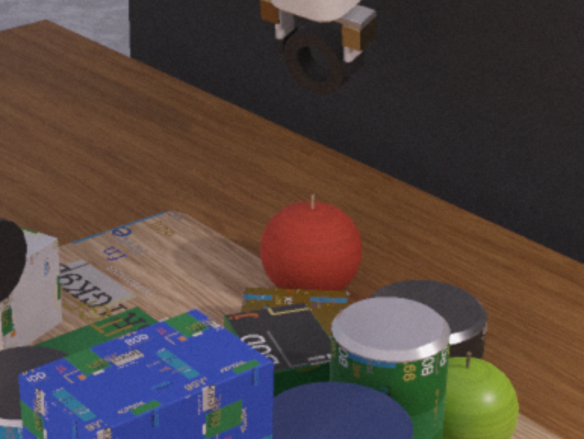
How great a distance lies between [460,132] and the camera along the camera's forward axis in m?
1.39

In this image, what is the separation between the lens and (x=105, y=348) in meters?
0.73

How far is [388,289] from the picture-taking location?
1059 mm

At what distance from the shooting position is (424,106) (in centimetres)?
142.0

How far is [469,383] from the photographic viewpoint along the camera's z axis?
0.91 metres

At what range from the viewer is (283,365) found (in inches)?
35.43

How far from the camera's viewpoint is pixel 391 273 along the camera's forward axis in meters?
1.15
